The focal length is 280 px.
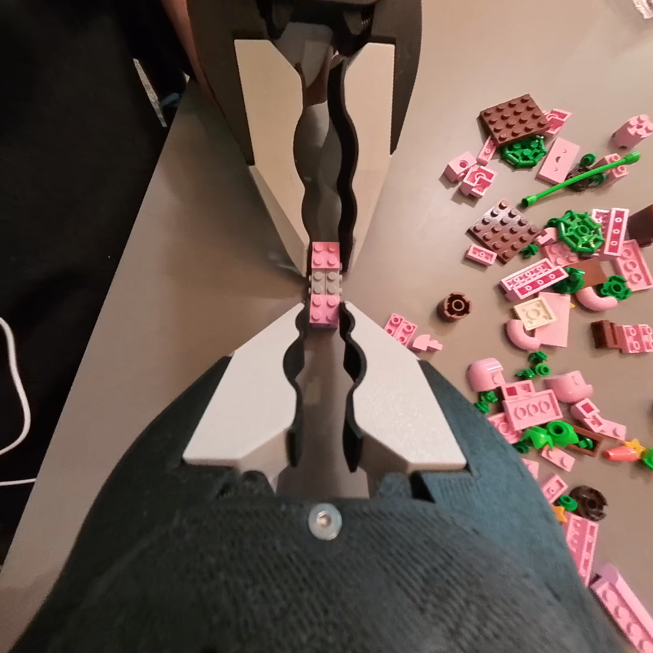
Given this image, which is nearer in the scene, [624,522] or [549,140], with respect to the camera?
[624,522]

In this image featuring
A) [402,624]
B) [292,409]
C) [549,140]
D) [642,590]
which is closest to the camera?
[402,624]

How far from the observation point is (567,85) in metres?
0.200

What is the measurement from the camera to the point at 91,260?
0.568ft

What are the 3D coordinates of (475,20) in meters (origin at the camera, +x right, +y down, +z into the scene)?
(0.112, -0.231, 0.213)

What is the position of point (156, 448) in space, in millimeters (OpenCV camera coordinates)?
(-40, 29, 66)

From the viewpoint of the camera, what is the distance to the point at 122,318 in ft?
0.567

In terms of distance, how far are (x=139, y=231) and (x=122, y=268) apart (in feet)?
0.087

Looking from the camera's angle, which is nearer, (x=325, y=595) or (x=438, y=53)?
(x=325, y=595)

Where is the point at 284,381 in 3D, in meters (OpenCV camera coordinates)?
(-0.013, 0.017, 0.085)

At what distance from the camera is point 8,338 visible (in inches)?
5.86

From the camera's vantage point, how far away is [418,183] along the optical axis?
7.40 inches

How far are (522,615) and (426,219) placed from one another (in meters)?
0.185

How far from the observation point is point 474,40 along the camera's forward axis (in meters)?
0.209

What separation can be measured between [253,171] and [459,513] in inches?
5.57

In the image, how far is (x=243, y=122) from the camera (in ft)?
0.379

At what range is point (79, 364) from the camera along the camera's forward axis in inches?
6.87

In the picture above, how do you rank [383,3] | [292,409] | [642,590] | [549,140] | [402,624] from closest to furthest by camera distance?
[402,624] → [292,409] → [383,3] → [642,590] → [549,140]

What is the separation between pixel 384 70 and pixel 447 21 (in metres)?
0.162

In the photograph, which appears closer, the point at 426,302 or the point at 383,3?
the point at 383,3

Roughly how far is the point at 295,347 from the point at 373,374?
0.101 ft

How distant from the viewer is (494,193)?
0.608 ft

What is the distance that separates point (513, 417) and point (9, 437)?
28.3cm
